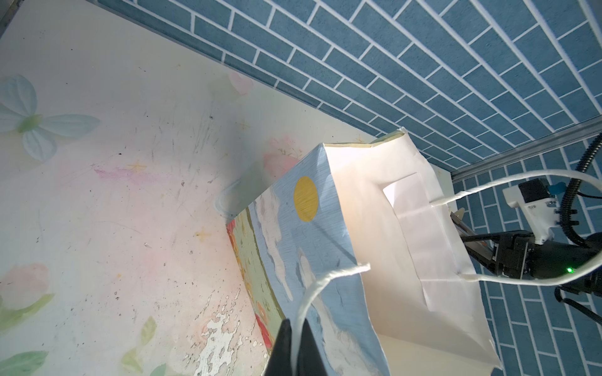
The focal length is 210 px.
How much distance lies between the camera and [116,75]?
0.344m

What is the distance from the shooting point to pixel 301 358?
0.229 feet

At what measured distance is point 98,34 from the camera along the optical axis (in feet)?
1.140

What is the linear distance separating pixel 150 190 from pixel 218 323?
216 millimetres

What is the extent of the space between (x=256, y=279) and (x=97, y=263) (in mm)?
210

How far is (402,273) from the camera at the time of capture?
215mm

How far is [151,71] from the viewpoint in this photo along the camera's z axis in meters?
0.372

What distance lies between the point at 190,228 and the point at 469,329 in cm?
35.5

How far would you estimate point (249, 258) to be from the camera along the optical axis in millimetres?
271

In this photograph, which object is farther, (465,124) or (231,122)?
(465,124)

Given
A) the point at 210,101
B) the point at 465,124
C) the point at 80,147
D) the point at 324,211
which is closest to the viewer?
the point at 324,211

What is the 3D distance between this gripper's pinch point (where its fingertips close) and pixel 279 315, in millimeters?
134

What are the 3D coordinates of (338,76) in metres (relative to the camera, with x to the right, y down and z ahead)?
(0.100, -0.268, 0.472)

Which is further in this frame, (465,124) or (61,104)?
(465,124)

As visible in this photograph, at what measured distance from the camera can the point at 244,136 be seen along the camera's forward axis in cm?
42.2

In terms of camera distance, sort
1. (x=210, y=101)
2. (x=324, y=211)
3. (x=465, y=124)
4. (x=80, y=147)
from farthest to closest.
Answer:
(x=465, y=124), (x=210, y=101), (x=80, y=147), (x=324, y=211)

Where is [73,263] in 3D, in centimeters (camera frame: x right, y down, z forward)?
(-27.7, 6.8, 26.6)

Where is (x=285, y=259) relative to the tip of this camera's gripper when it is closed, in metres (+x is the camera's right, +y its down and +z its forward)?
(-0.006, -0.011, 0.072)

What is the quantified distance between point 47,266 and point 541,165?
1123mm

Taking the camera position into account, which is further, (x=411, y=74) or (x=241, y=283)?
(x=411, y=74)

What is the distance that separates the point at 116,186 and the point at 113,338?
188 mm

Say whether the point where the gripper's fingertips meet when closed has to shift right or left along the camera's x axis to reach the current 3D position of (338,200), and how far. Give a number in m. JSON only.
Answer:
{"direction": "right", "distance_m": 0.025}

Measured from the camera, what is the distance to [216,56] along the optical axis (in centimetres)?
44.3

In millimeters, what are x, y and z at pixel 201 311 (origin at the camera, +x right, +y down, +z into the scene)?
(-138, 149, 316)

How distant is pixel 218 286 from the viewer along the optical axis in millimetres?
334

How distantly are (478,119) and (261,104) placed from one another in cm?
57.9

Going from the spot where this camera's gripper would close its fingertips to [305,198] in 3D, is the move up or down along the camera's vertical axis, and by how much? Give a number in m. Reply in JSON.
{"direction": "up", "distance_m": 0.054}
